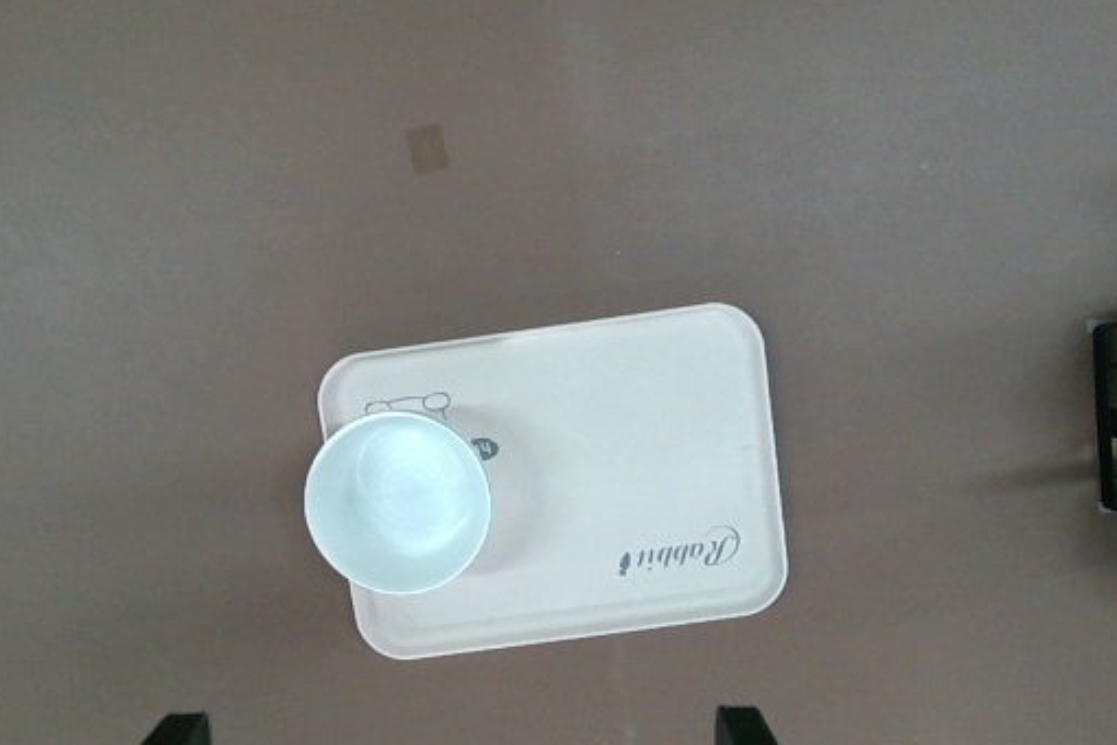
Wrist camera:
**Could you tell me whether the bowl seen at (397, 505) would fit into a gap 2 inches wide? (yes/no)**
No.

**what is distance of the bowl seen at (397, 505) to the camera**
In this image, the depth of the bowl seen at (397, 505) is roughly 58 centimeters.

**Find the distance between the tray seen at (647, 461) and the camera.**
In camera coordinates, the tray seen at (647, 461) has a depth of 59 centimeters.

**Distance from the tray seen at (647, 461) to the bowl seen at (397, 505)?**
Between the bowl seen at (397, 505) and the tray seen at (647, 461), the distance is 17 centimeters.

